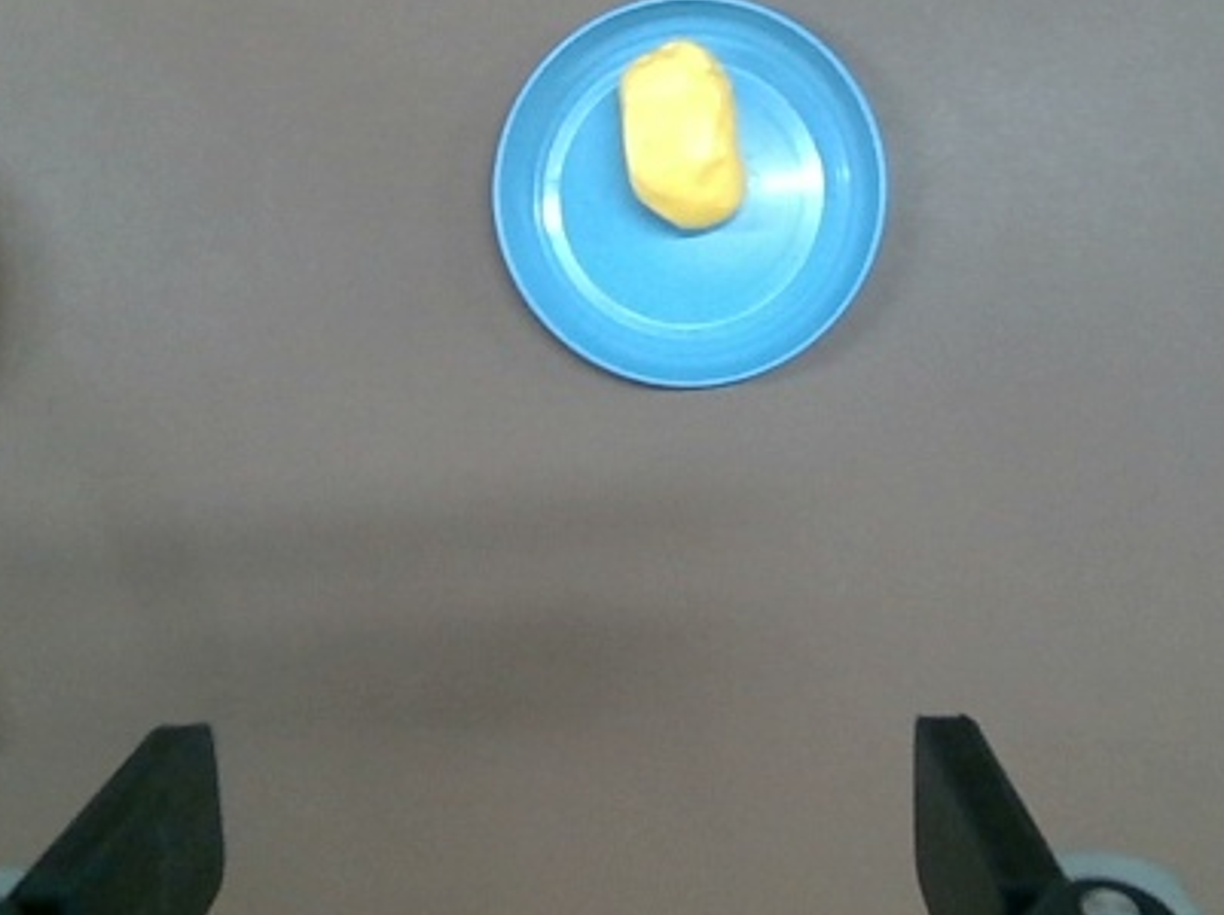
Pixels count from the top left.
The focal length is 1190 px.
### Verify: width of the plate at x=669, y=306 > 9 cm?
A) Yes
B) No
A

